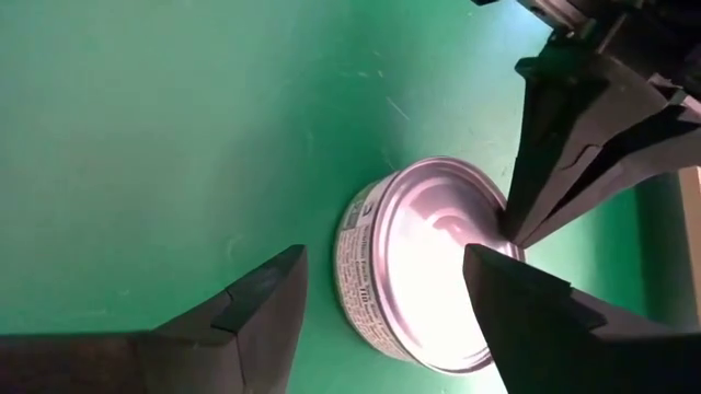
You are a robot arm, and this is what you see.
Is point (x=457, y=155) nearer to the point the photo was taken from than point (x=105, y=194)? Yes or no?
Answer: No.
Camera distance of point (x=663, y=119)?
Answer: Roughly 138 millimetres.
Looking at this photo, what's the depth of point (x=682, y=145)?
Answer: Roughly 135 millimetres.
